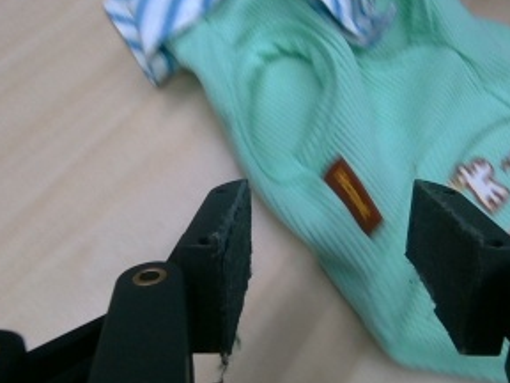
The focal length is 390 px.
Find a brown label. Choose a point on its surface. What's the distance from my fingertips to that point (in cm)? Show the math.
Where the fingertips would meet: at (330, 211), depth ≈ 11.4 cm
Brown label: at (340, 178), depth ≈ 15.9 cm
Forward = object depth - fingertip depth = 15.9 - 11.4 = 4.5 cm
Right of the fingertips ≈ 0.8 cm
Down from the fingertips ≈ -1.1 cm
Distance = sqrt(forward^2 + right^2 + down^2) = sqrt(4.5^2 + 0.8^2 + (-1.1)^2) = 4.7 cm
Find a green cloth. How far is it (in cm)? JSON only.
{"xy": [480, 109], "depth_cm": 18.4}
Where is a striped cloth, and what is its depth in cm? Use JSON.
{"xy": [160, 2], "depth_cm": 17.3}
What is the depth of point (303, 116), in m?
0.180
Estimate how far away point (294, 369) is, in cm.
13.7
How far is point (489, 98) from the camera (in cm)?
18.7
